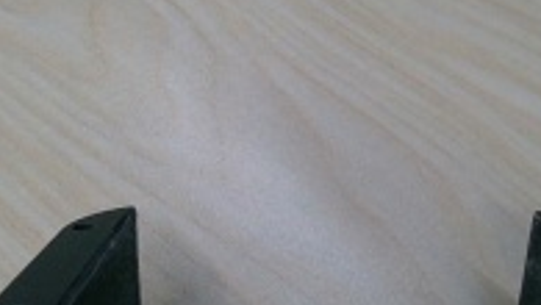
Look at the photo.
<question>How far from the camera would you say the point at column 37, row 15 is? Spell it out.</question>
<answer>One hundred fifty-two millimetres.</answer>
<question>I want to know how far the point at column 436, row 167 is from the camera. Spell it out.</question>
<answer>One hundred twenty-five millimetres.</answer>
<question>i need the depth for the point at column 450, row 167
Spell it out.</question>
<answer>One hundred twenty-five millimetres.</answer>
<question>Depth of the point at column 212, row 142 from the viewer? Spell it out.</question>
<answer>One hundred twenty-nine millimetres.</answer>
